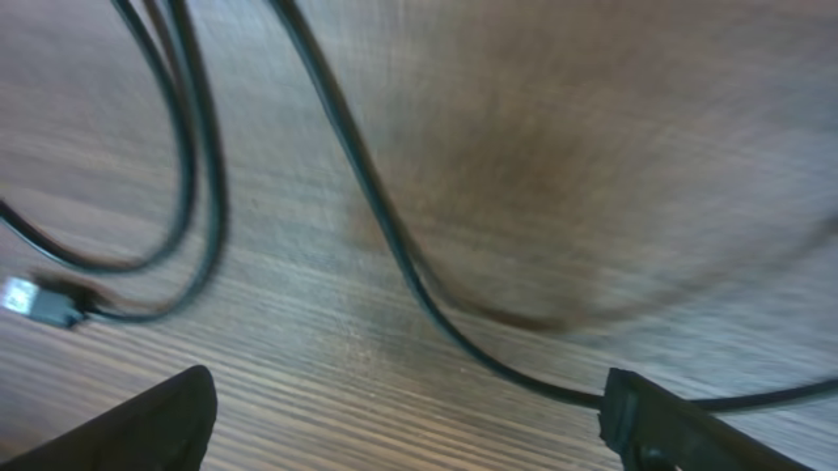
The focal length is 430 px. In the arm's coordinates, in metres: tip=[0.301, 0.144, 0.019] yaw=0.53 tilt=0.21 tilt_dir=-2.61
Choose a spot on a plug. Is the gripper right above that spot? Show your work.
Plug: at (50, 302)
Spot straight below the gripper: (436, 315)
Error right in the picture ≈ -0.147 m
Error up in the picture ≈ -0.018 m (as if seen from straight overhead; perspective puts the point's pixel above the landing spot)
Picture right, in the arm's axes = (cos(yaw), sin(yaw)) = (cos(0.53), sin(0.53)) = (0.863, 0.506)
Picture up, in the arm's axes = (-sin(yaw), cos(yaw)) = (-0.506, 0.863)
Move = error right * picture right + error up * picture up = -0.147 * (0.863, 0.506) + (-0.018) * (-0.506, 0.863) = (-0.118, -0.090) m
Goal = tip + move = (0.301, 0.144) + (-0.118, -0.090) = (0.183, 0.054) m
Distance to move = sqrt((-0.118)^2 + (-0.090)^2) = 0.148 m
Lined up (within 0.02 m)? 0.148 >= 0.02, so no
